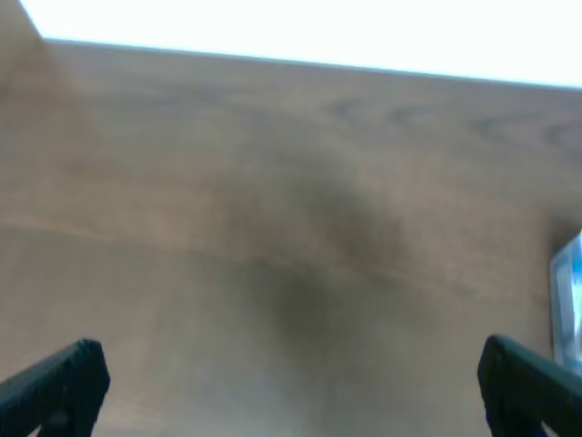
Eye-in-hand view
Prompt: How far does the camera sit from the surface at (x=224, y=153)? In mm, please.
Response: The surface at (x=224, y=153) sits about 522mm away.

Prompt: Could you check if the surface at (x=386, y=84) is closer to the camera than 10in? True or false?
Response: False

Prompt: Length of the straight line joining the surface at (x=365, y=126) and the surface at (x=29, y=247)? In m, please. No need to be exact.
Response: approx 0.45m

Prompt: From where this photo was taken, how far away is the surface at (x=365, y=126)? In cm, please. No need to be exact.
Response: 54cm.

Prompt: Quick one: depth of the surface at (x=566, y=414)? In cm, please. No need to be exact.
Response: Looks like 7cm.

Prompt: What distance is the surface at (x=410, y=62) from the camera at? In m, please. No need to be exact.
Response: Roughly 0.59m from the viewpoint.

